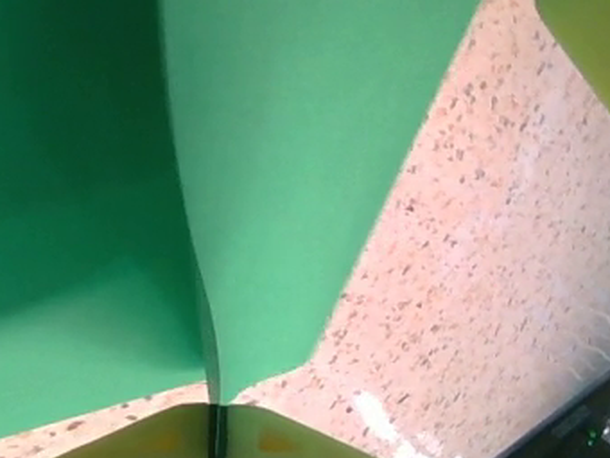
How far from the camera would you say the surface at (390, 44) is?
0.130 metres
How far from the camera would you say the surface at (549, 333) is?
0.329 metres
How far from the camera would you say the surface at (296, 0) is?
0.107 metres
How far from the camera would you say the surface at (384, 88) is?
0.137 metres
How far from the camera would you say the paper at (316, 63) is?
0.118 metres
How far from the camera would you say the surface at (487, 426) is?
0.333 metres
